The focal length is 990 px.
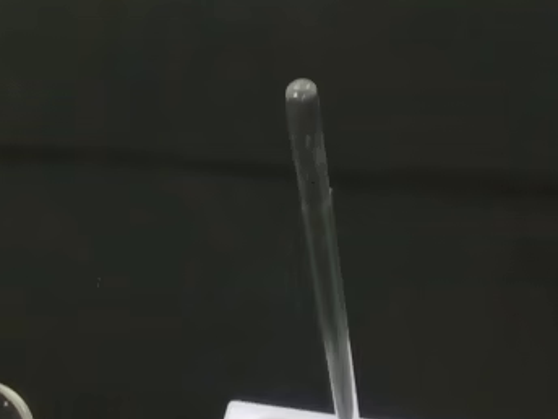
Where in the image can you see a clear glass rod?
(321,280)

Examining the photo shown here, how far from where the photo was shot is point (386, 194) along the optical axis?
1.822ft

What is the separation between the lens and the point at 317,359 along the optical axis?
48.2 centimetres

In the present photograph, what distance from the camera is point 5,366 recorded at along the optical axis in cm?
49.7

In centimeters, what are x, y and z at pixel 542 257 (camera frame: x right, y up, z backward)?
(13.7, -2.5, -51.3)

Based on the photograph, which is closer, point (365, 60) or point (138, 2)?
point (365, 60)

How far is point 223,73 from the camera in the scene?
0.641 meters

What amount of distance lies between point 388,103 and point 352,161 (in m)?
0.055

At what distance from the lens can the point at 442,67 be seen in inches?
24.63

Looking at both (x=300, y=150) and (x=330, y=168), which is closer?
(x=300, y=150)

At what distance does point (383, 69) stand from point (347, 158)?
83 mm

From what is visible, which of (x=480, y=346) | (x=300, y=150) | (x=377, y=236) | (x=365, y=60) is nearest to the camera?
(x=300, y=150)

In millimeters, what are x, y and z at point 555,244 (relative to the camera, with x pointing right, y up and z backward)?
(145, -18, -519)

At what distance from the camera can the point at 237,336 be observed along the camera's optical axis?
49.6 cm

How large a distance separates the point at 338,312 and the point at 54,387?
9.14 inches

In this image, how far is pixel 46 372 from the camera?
492 millimetres

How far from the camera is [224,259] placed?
0.532 m

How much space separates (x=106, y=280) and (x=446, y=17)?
11.48 inches
